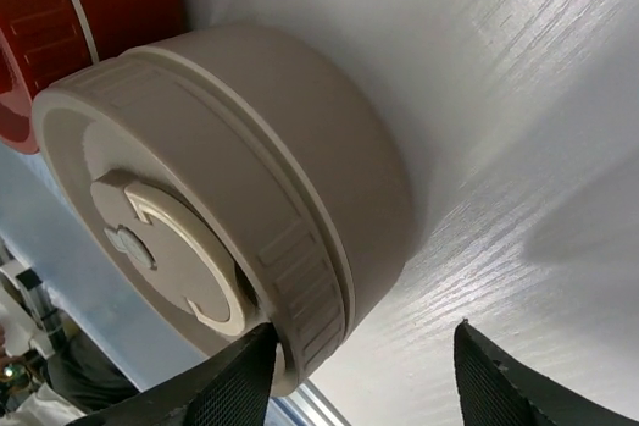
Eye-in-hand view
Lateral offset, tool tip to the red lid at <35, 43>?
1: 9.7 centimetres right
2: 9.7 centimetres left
2

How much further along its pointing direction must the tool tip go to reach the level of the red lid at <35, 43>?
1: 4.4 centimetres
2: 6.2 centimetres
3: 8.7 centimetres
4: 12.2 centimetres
2

